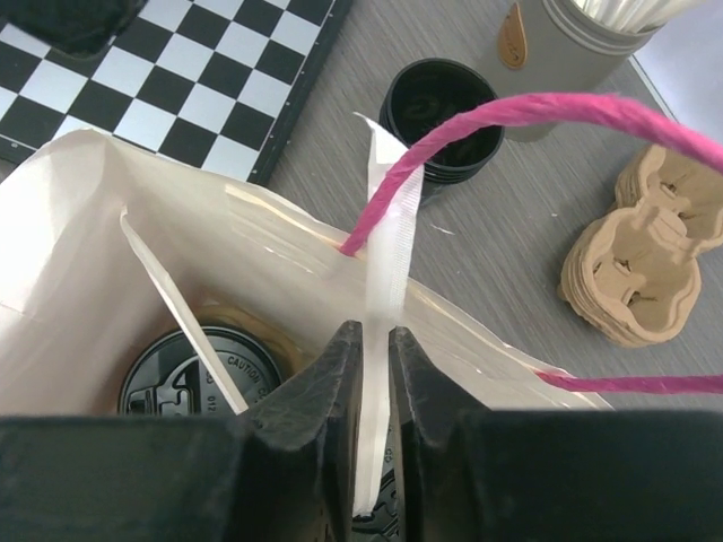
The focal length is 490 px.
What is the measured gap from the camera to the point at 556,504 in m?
0.029

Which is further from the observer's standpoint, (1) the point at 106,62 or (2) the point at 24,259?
(1) the point at 106,62

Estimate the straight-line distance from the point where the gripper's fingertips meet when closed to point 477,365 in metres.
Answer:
0.044

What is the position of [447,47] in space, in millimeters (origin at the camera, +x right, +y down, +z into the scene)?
(91, -232, 506)

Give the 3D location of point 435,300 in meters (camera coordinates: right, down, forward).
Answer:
(0.023, 0.009, 0.150)

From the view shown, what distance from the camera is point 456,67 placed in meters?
0.360

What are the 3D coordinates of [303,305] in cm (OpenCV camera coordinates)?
(-2.7, 1.6, 23.4)

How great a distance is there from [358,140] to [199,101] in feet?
0.462

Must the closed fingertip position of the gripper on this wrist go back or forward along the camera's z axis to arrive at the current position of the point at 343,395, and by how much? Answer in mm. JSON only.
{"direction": "back", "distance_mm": 52}

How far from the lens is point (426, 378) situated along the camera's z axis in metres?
0.098

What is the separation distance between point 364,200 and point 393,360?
335mm

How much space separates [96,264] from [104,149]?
4.4 centimetres

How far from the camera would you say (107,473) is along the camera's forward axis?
32 mm

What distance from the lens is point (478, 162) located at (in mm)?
361

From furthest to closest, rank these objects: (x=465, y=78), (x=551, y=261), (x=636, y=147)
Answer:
(x=636, y=147) → (x=551, y=261) → (x=465, y=78)

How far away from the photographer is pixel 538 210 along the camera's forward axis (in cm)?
48.1

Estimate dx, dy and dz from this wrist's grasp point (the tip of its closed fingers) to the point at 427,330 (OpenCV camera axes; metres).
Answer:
(0.019, 0.000, 0.016)

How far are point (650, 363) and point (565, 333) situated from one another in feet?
0.317

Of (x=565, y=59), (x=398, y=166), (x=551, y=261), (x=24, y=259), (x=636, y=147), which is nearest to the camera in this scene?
(x=398, y=166)

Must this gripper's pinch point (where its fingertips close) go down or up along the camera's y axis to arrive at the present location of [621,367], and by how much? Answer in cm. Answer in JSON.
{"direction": "down", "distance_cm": 7.3}

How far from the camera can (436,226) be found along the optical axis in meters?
0.452

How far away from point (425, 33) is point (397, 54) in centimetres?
4.4

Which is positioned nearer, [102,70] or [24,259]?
[24,259]

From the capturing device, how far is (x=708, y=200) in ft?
1.504

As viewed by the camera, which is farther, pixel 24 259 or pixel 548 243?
pixel 548 243

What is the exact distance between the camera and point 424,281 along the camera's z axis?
436 mm

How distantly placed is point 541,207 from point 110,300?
1.340 feet
